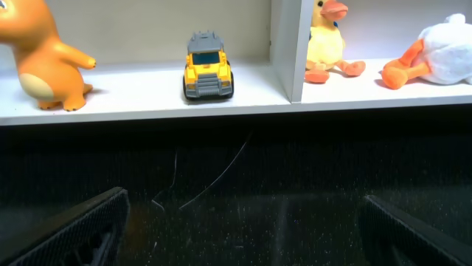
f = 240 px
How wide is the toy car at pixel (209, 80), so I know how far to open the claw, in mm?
52 millimetres
